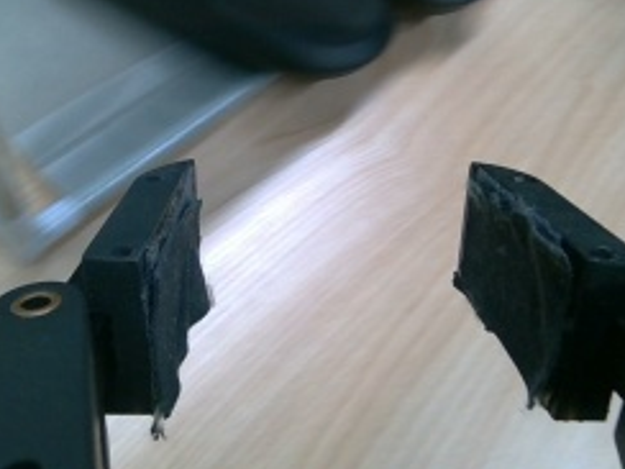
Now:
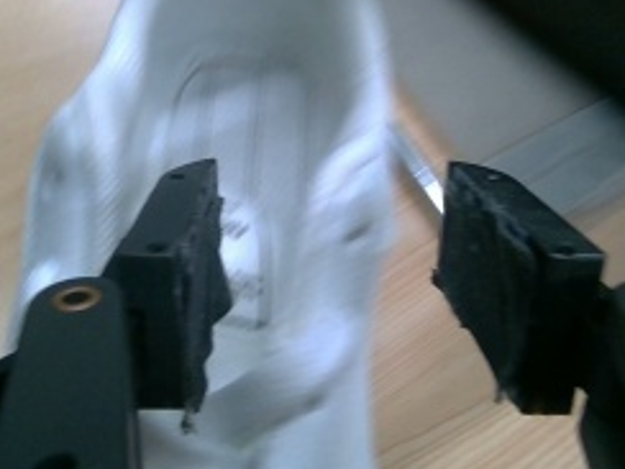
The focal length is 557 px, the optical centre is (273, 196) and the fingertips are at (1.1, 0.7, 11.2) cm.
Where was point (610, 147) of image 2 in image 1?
[183, 88]
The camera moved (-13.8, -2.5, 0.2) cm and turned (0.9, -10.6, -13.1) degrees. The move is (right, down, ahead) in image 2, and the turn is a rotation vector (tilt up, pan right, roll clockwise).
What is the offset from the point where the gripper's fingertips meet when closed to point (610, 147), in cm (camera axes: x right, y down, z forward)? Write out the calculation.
Match in image 1: (183, 88)
Lens distortion: small
Corrected for the turn = (183, 88) rotated by (-0.9, 10.6, 13.1) degrees = (311, 92)
Parallax in x = 311 - 610 = -299 px
Pixels from centre = 311 - 273 = 38 px
Depth = (focal length * move right - pixels from centre * move ahead) / parallax = (557 * (-13.8) - 38 * 0.2) / (-299) = (-7686.6 - 7.6) / (-299) = -7694.2 / (-299) = 25.7 cm
Right of the camera ~ 15.7 cm
Down from the camera ~ -2.3 cm
From the fingertips = (right, down, depth) - fingertips = (15.7, -2.3, 25.7) - (1.1, 0.7, 11.2) = (14.6, -3.0, 14.5) cm
Is that point where the fingertips would close? no
